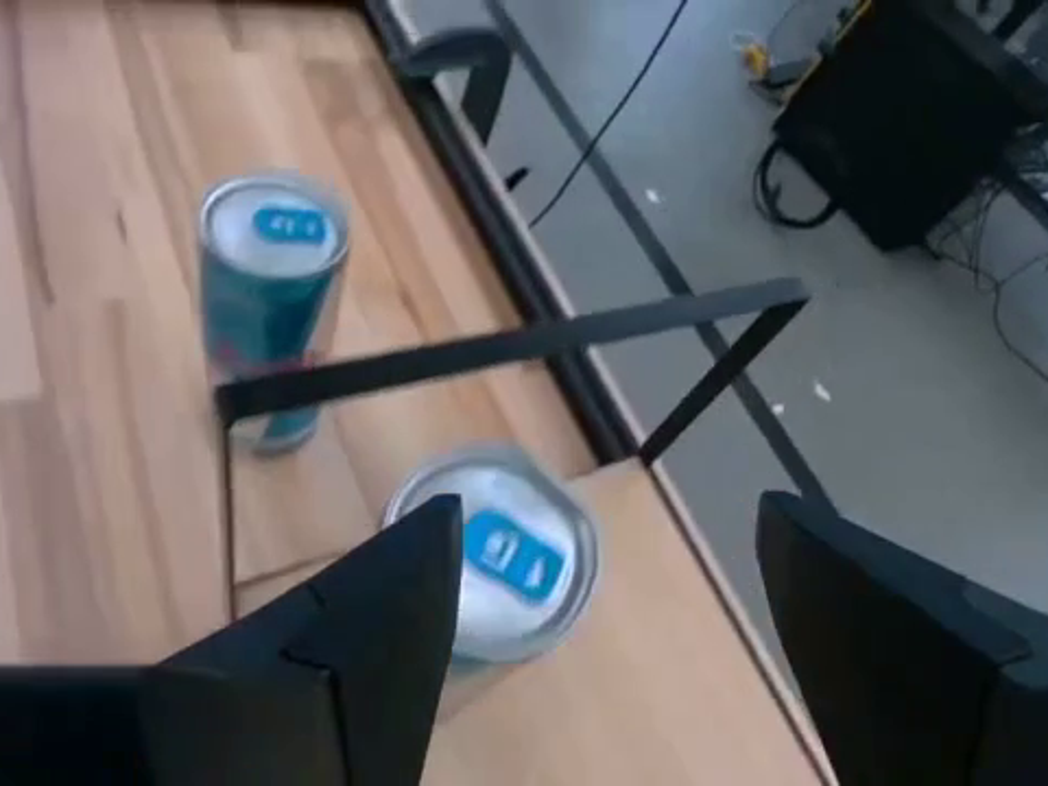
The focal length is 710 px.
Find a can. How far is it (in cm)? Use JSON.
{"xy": [529, 568], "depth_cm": 16.9}
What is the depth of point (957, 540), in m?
1.72
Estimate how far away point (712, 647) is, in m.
0.32
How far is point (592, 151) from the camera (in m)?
2.02
